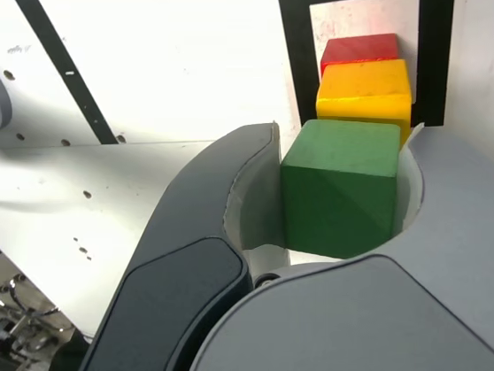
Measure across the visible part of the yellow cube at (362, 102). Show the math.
Real size ≈ 4.0 cm
Edge pixels: (316, 102), (411, 102)
Size in pixels = 411 - 316 = 95 px
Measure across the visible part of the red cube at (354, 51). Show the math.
Real size ≈ 4.3 cm
Edge pixels: (322, 59), (396, 41)
Size in pixels = sqrt((396 - 322)^2 + (59 - 41)^2) = 76 px
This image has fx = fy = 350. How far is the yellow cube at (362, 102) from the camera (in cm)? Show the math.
Distance = focal length * real size / size in pixels = 350 * 4.0 / 95 = 14.7 cm
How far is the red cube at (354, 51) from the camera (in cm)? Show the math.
Distance = focal length * real size / size in pixels = 350 * 4.3 / 76 = 19.8 cm
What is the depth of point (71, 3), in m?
0.237
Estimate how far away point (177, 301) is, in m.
0.064
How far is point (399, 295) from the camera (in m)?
0.056
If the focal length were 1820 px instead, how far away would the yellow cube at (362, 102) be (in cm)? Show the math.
Distance = focal length * real size / size in pixels = 1820 * 4.0 / 95 = 76.6 cm
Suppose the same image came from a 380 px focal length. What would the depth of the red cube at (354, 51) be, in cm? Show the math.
Distance = focal length * real size / size in pixels = 380 * 4.3 / 76 = 21.5 cm
